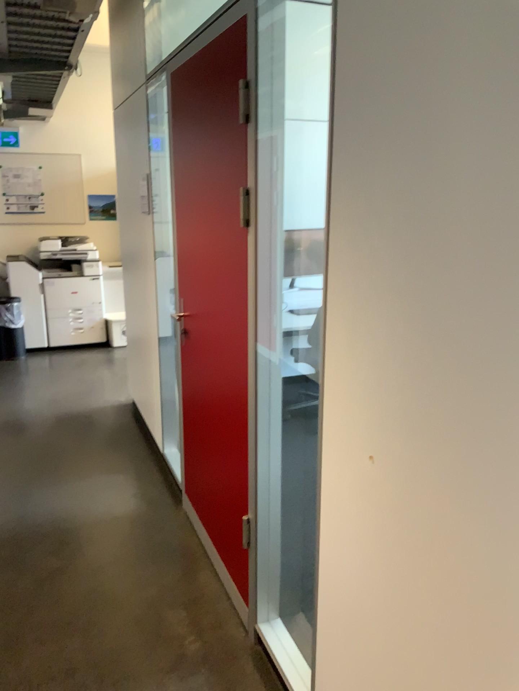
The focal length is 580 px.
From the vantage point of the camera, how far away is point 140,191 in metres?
3.24

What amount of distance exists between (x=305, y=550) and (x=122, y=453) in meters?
1.45

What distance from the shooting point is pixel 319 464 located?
1.48 metres

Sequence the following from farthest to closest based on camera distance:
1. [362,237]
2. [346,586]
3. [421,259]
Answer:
[346,586] > [362,237] > [421,259]

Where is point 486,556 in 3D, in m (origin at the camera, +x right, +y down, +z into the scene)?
(0.36, 0.35, 0.92)

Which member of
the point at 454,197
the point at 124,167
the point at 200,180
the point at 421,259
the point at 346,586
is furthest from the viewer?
the point at 124,167

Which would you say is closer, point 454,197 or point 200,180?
point 454,197

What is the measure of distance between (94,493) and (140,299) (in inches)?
45.5

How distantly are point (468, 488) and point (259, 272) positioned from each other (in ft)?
3.37

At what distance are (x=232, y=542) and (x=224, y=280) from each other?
105cm

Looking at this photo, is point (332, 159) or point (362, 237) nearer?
point (362, 237)

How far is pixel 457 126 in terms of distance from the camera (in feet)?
2.98

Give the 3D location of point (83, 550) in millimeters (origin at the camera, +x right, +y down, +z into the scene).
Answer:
(-791, 966, 2617)

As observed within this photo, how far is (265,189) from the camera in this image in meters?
1.73

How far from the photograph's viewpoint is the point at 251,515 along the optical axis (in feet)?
6.65

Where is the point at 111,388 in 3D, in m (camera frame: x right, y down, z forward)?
(-1.21, 0.42, 4.72)

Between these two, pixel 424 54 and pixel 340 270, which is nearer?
pixel 424 54

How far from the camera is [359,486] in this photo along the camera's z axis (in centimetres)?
131

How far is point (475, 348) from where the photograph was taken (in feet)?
2.99

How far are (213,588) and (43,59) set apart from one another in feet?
9.65

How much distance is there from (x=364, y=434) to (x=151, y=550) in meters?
1.71

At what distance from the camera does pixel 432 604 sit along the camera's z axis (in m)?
1.08

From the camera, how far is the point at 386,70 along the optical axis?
1063mm
